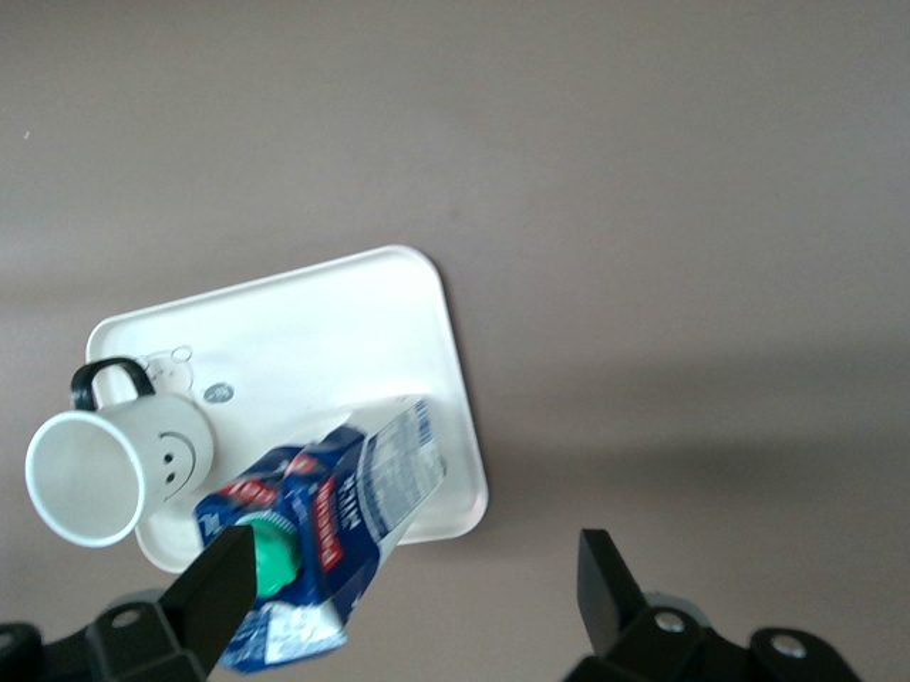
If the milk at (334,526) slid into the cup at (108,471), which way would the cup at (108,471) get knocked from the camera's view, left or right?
Left.

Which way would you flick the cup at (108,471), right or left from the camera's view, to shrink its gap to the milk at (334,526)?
Right.

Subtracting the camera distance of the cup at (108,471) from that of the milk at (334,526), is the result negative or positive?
Negative.

